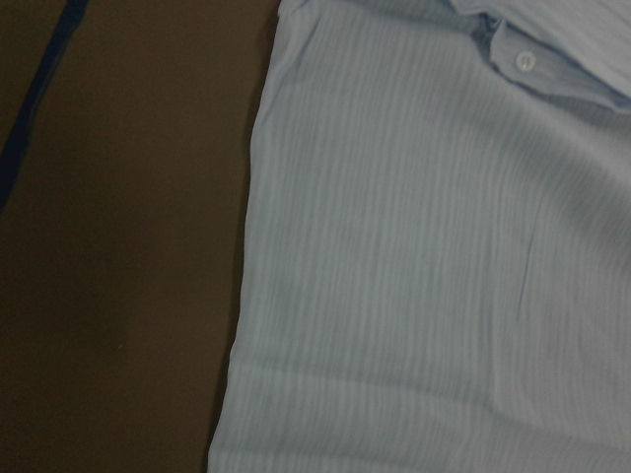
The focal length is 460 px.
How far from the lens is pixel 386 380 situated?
9.52 inches

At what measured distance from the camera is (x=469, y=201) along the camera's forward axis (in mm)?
265

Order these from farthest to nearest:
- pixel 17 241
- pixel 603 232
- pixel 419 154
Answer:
pixel 603 232, pixel 419 154, pixel 17 241

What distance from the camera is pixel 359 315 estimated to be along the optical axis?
24.1 centimetres

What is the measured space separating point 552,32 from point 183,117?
23.0cm

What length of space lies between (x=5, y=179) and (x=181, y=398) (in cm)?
13.0

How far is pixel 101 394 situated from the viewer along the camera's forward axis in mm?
210

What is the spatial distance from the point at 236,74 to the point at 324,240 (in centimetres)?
9.9

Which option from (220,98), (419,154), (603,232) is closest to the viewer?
(220,98)

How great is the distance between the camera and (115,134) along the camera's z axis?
22.4cm

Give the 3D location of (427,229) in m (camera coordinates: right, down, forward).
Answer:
(0.062, -0.006, 0.257)

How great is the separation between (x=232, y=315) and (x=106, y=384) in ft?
0.211

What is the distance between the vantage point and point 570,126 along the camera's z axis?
0.283m

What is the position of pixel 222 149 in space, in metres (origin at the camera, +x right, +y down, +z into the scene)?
(-0.048, -0.046, 0.236)

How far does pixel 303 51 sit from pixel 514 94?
130 millimetres

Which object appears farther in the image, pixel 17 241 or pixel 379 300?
pixel 379 300

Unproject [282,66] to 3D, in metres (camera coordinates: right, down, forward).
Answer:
(-0.018, -0.093, 0.246)

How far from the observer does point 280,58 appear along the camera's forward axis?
0.805ft

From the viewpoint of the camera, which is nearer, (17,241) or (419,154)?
(17,241)

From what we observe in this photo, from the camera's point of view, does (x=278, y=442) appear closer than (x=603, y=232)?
Yes

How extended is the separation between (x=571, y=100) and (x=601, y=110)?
0.023m

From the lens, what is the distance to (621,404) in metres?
0.268

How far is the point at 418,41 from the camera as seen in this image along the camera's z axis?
267 millimetres
